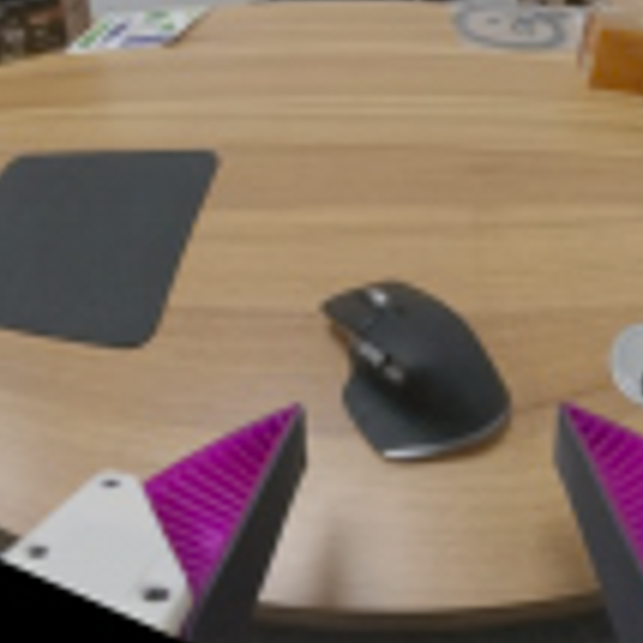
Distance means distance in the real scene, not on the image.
Query: What's the as-the-crow-flies distance from the point at (357, 219) to the point at (57, 45)?
Result: approx. 61.0 cm
Query: Please tell me the depth of the point at (459, 333) as seen from the camera.
Result: approx. 27.3 cm
Query: Looking at this photo, would you say the point at (333, 327) is nearer to the camera than the point at (357, 219)? (Y/N)
Result: Y
